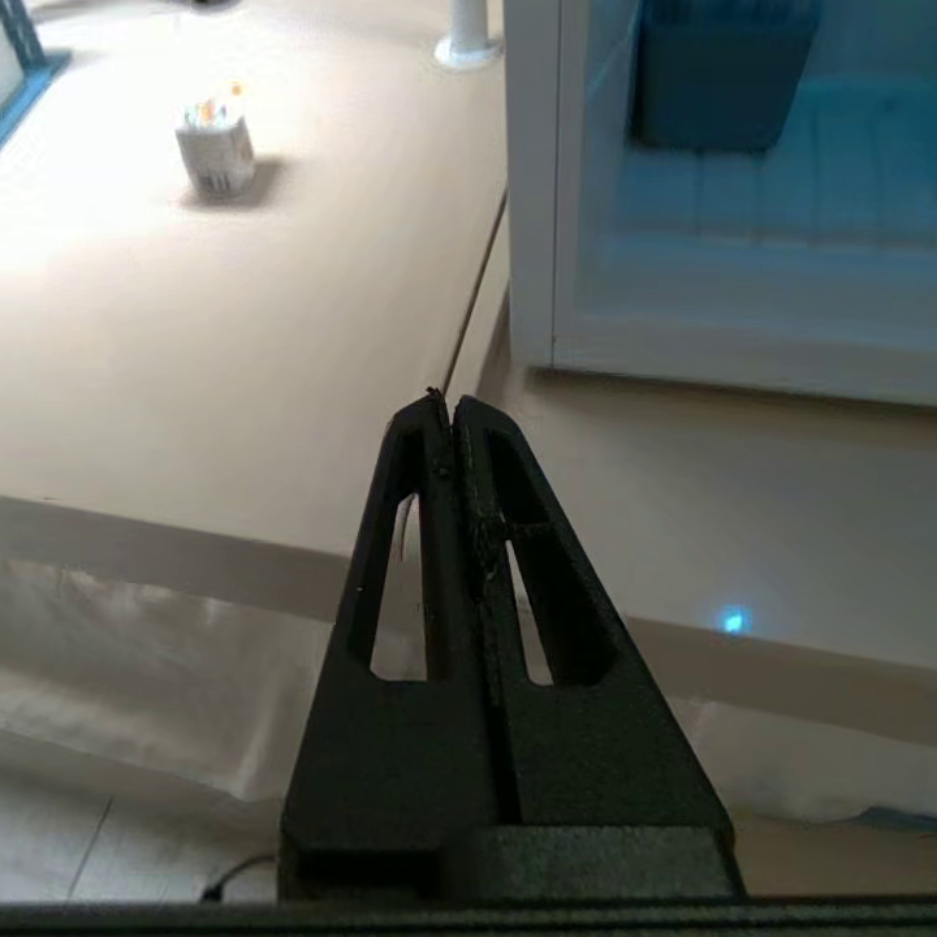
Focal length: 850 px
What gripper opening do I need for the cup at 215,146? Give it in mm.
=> 49 millimetres
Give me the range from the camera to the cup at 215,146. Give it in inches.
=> 23.0 inches
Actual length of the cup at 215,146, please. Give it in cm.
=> 7.0 centimetres
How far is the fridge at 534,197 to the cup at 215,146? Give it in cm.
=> 30.2 centimetres
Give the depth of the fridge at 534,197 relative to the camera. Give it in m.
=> 0.366 metres
